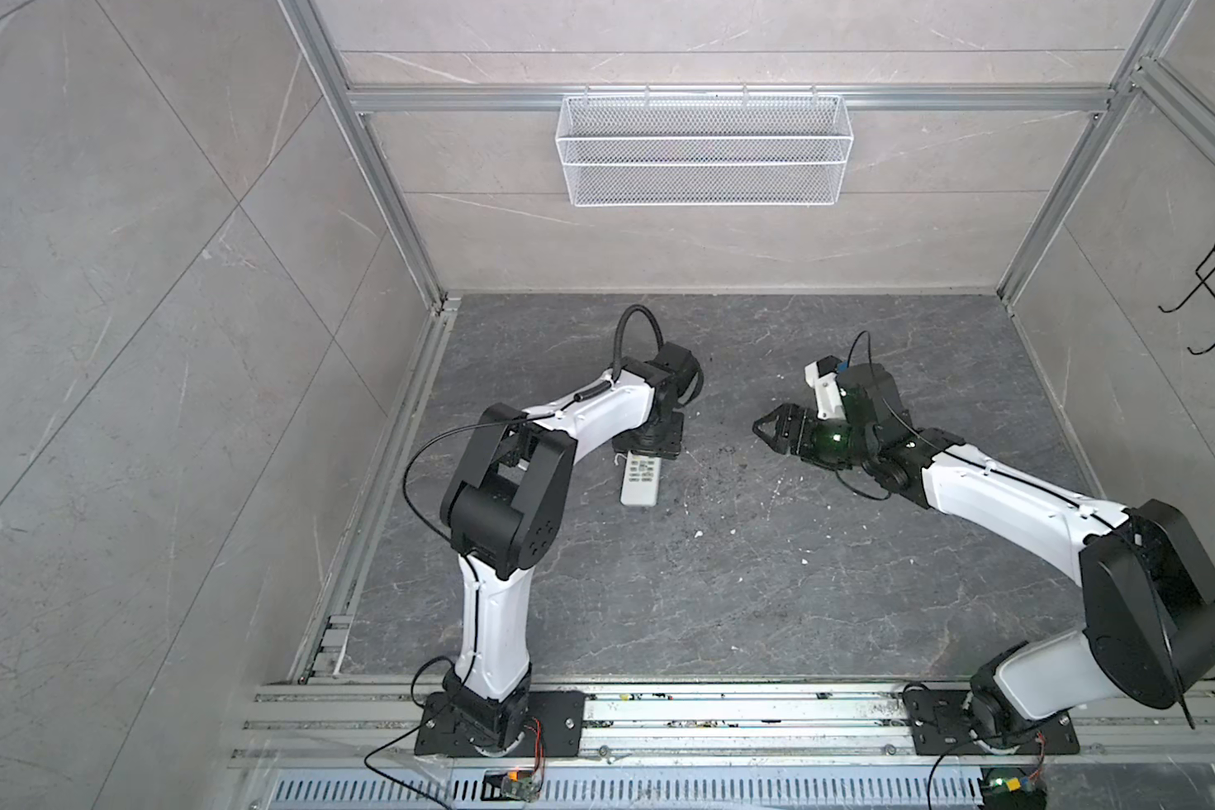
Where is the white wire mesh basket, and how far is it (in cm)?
(618, 159), 89.6 cm
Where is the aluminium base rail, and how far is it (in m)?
(756, 723), 0.768 m
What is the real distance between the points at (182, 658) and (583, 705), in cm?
45.1
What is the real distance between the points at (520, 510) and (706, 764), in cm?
44.7
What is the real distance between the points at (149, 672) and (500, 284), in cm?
79.4
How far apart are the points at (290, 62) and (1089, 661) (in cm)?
117.3
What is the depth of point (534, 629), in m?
0.82
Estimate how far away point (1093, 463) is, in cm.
104.1
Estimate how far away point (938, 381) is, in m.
1.10
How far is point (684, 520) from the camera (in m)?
0.92
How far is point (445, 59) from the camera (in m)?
0.90
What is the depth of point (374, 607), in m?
0.85
